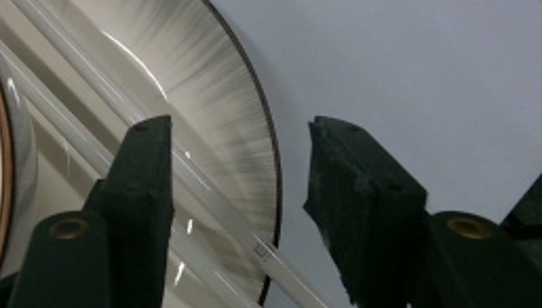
which one is more distant the plate at pixel (180,53) or the spot at pixel (142,275)
Format: JSON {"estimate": "plate at pixel (180,53)"}
which one is more distant the spot at pixel (524,125) or the spot at pixel (119,190)
Format: JSON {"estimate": "spot at pixel (524,125)"}
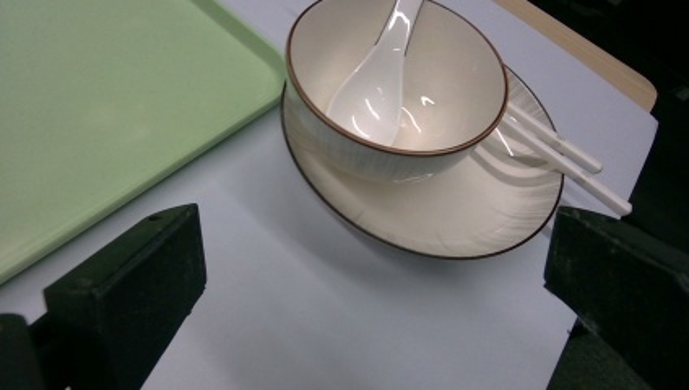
which one is more distant the plate at pixel (488,215) or the spot at pixel (132,262)
Format: JSON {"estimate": "plate at pixel (488,215)"}
which one is more distant the spot at pixel (613,150) or the bowl at pixel (407,160)
Format: JSON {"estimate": "spot at pixel (613,150)"}
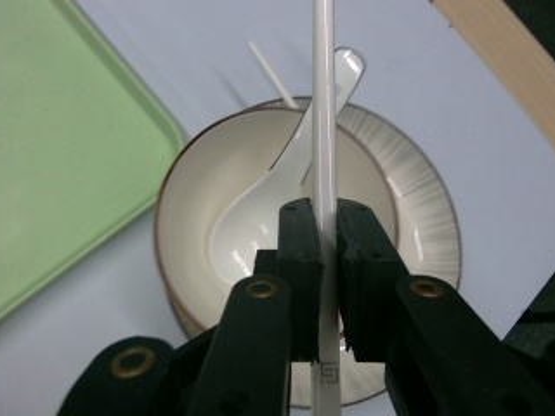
which one is more distant the spot at pixel (479,188) or the held chopstick at pixel (323,111)
Format: JSON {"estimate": "spot at pixel (479,188)"}
which one is more distant the spot at pixel (470,201) or the white spoon at pixel (271,186)
Format: JSON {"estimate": "spot at pixel (470,201)"}
